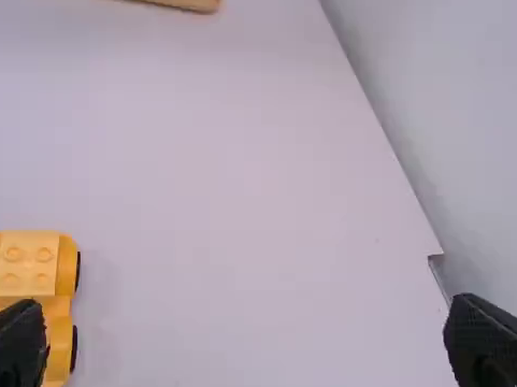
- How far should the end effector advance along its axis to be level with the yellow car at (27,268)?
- 11.9 centimeters
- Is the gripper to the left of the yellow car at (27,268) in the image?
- No
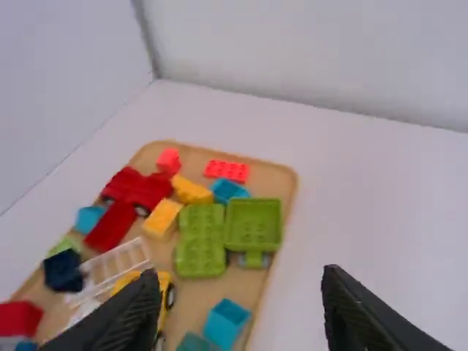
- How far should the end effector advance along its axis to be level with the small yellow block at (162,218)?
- 23.2 centimeters
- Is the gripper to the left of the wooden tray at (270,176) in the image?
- Yes
